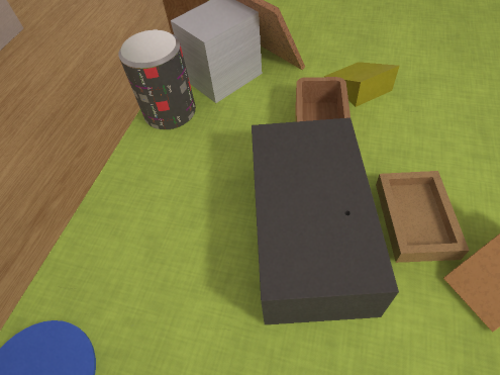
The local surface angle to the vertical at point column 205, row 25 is 90°.
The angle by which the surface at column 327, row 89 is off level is 90°.
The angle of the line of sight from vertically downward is 35°.
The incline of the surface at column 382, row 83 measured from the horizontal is 90°.
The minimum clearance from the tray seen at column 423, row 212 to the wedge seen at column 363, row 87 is 13 cm.
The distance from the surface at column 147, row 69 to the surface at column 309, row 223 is 26 cm.
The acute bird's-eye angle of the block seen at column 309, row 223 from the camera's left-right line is 88°.
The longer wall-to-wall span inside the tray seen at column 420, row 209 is 8 cm.
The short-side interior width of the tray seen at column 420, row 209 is 5 cm.
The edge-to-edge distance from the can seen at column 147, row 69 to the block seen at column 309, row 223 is 12 cm.
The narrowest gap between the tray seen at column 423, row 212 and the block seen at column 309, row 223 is 3 cm.
